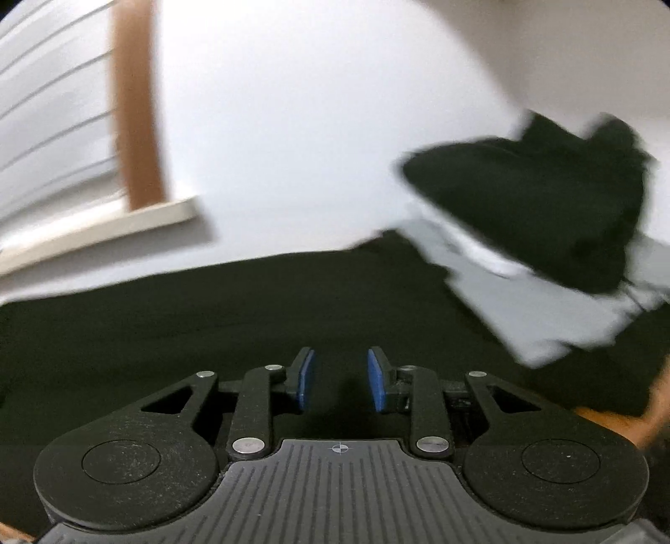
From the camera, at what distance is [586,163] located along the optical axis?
0.804ft

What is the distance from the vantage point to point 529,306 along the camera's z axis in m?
0.204

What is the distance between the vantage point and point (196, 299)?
309mm

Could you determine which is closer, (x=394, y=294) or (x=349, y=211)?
(x=394, y=294)

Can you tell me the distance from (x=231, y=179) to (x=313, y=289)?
0.222 meters

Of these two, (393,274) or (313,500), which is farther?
(393,274)

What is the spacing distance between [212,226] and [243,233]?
0.162ft

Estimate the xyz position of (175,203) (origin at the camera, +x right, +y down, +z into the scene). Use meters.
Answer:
(-0.221, -0.101, 0.368)

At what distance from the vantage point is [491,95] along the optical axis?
429mm

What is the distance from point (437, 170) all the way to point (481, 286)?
6.96 inches

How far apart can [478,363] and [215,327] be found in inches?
8.56

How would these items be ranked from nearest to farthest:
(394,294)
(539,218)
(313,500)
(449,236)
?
(313,500) < (539,218) < (394,294) < (449,236)

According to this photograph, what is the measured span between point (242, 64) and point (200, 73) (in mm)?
62

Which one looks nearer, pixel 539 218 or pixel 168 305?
pixel 539 218

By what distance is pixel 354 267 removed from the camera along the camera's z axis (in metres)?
0.336

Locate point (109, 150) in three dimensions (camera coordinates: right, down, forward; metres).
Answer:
(-0.393, -0.219, 0.393)

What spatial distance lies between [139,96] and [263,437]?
1.514 ft

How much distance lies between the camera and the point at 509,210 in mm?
249

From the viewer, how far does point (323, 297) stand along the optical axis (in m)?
0.292

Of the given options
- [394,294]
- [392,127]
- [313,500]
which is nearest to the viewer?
[313,500]

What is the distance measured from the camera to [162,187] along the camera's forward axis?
37.4 centimetres

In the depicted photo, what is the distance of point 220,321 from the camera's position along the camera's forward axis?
26.8cm

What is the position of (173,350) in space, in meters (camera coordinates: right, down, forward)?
(-0.141, 0.061, 0.233)
